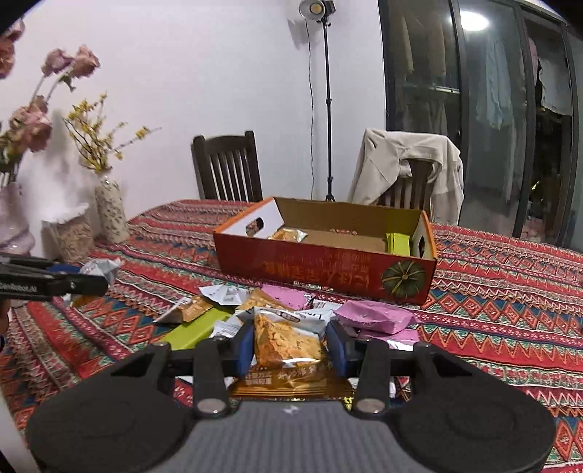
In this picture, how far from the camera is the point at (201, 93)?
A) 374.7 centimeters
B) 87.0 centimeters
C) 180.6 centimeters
B) 87.0 centimeters
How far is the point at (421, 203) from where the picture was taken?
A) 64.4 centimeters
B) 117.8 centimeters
B) 117.8 centimeters
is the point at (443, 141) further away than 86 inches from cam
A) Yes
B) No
B) No
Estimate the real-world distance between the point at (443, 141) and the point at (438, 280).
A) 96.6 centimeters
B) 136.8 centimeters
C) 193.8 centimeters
A) 96.6 centimeters
